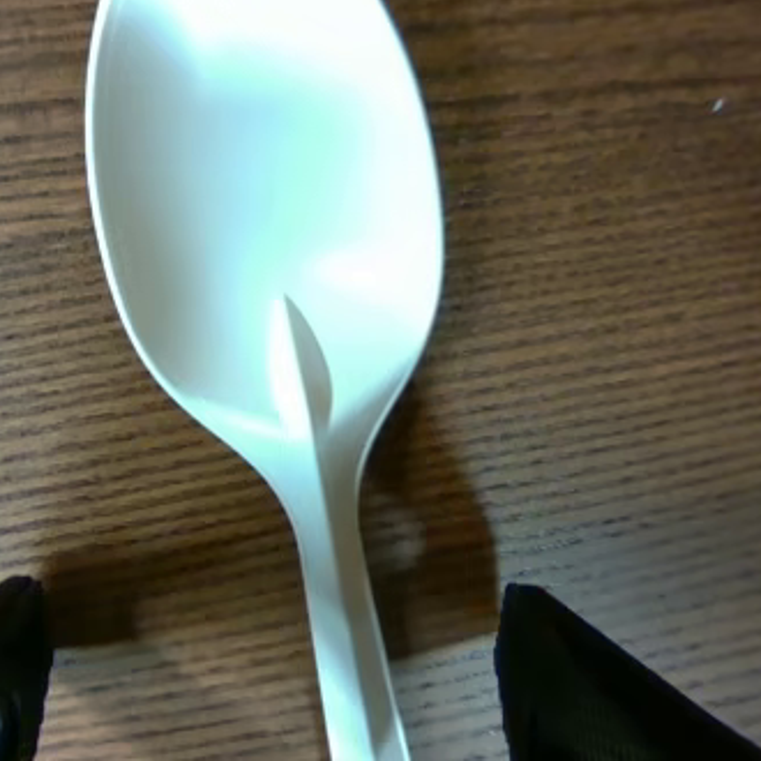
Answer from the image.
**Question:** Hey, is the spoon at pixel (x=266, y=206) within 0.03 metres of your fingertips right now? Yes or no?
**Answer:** no

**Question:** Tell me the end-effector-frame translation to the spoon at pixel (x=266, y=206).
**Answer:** left: 0.001 metres, up: 0.049 metres and forward: 0.016 metres

